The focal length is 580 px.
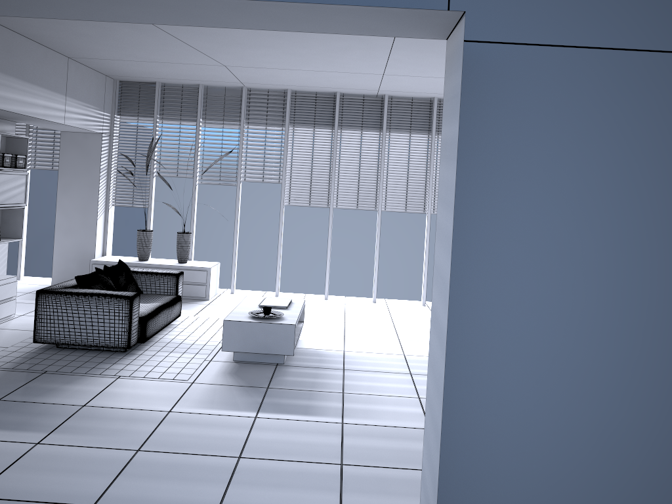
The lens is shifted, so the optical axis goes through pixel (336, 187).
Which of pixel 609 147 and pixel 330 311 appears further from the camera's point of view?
pixel 330 311

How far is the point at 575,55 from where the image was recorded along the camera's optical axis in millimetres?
2263

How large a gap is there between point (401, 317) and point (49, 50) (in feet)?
17.6

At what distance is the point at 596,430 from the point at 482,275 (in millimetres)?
747

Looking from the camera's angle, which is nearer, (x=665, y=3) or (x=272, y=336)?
(x=665, y=3)

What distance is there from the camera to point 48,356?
5.07 metres

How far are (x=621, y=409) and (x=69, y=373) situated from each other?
13.5ft

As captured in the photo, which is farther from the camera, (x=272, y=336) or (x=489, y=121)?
(x=272, y=336)

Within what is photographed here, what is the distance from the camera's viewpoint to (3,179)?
255 inches

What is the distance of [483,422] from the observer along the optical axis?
226 cm

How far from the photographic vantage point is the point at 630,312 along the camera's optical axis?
225cm

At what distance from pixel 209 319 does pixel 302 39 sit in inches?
135

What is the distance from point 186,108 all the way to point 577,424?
7.43 metres

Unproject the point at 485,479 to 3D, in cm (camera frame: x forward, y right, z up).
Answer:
(226, 59, -114)

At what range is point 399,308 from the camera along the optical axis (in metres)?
8.12

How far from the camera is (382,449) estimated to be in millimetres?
3633

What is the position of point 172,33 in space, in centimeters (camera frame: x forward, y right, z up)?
(569, -160, 152)

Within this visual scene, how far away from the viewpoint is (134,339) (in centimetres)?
530

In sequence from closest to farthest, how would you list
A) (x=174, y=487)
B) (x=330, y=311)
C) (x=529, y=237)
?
(x=529, y=237) < (x=174, y=487) < (x=330, y=311)

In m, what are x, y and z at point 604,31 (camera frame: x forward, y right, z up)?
(2.26, 1.05, 0.61)

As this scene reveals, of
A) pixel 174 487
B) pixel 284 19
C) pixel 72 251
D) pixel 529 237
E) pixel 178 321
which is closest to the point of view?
pixel 284 19

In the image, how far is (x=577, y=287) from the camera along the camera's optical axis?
2.26 metres

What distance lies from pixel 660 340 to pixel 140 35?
209 inches
